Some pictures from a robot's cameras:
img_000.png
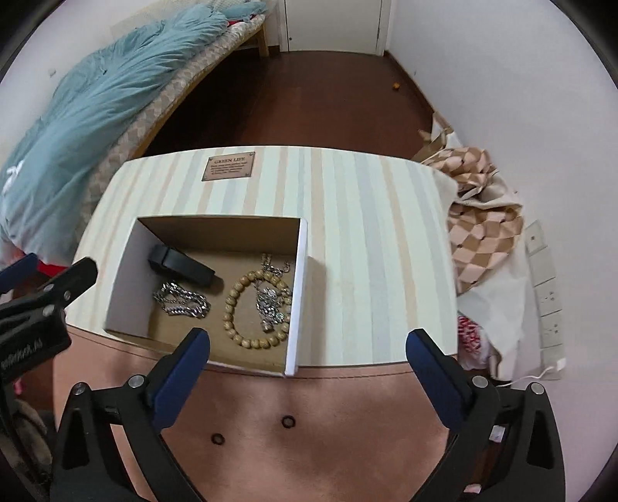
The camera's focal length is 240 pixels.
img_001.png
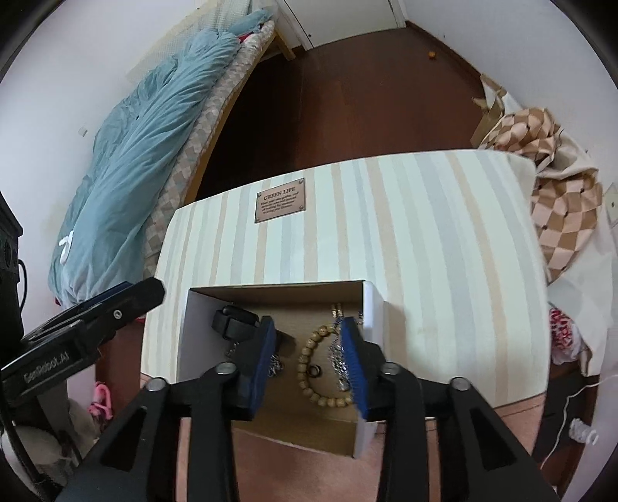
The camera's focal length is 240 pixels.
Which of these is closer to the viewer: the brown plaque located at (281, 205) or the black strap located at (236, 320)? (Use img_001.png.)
the black strap
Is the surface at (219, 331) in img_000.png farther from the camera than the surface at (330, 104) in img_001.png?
no
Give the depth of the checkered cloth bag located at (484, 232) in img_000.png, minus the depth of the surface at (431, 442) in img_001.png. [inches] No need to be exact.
15 inches
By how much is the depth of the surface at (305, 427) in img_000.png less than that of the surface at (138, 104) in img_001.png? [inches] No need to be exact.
39 inches
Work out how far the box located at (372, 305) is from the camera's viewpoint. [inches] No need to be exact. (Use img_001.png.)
6 inches
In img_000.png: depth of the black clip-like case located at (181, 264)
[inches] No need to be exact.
8 inches
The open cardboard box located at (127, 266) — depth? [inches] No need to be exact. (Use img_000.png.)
7 inches
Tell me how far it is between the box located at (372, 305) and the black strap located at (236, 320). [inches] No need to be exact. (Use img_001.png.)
5 inches
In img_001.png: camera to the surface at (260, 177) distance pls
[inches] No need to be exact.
41 inches
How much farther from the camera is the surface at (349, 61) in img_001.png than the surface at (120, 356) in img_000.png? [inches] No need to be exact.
37 inches
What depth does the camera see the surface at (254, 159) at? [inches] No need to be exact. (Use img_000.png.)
12 inches
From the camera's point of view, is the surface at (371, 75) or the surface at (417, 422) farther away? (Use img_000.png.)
the surface at (371, 75)
